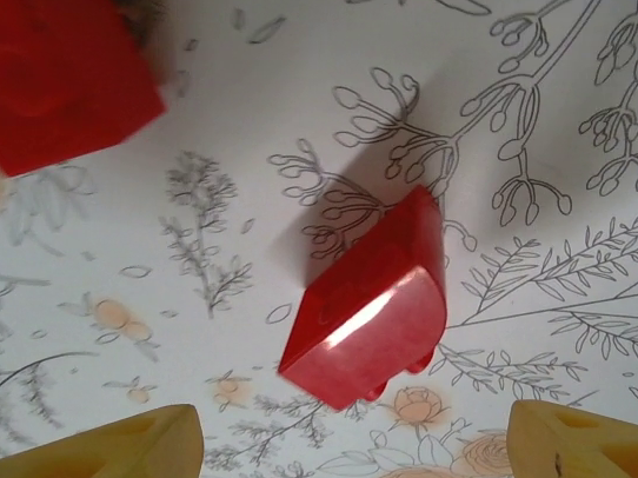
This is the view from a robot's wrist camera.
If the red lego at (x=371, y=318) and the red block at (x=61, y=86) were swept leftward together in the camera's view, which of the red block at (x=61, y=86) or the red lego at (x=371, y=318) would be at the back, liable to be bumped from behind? The red lego.
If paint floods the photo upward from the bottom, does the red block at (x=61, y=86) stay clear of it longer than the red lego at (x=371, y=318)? Yes.
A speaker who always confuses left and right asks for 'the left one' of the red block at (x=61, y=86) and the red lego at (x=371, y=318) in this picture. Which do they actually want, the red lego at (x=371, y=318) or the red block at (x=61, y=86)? The red lego.
